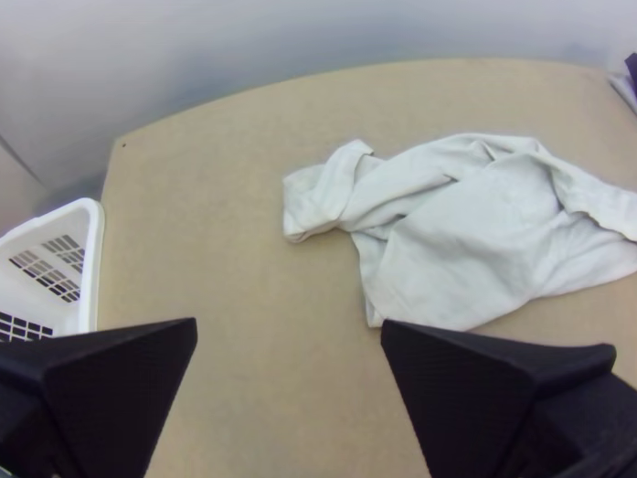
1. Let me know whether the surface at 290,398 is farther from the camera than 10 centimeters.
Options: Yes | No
Yes
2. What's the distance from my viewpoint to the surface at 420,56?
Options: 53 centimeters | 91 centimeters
53 centimeters
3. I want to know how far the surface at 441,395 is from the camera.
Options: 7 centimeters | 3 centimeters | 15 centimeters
7 centimeters
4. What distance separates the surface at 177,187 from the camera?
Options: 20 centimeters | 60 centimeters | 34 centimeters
34 centimeters
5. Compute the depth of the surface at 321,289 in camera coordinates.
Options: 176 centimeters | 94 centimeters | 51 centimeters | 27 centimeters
27 centimeters
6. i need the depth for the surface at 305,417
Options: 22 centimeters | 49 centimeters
22 centimeters
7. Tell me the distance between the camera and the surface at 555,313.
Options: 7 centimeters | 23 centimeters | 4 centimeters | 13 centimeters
23 centimeters
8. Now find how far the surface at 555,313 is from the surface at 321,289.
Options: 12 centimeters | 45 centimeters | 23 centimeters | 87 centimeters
23 centimeters
